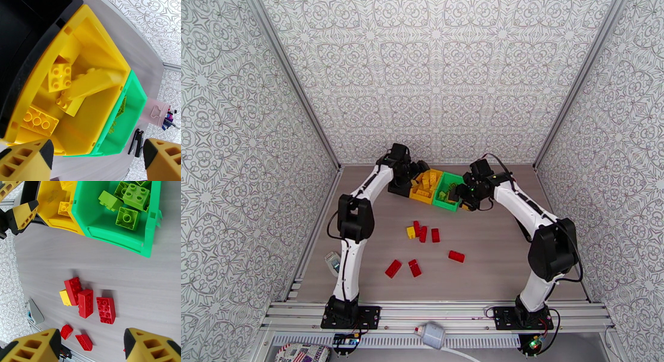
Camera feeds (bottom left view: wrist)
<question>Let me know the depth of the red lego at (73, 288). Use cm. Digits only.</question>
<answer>28.8</answer>
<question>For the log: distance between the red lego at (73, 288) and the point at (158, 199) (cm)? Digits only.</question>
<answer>24.8</answer>
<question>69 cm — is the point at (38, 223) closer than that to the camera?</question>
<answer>Yes.</answer>
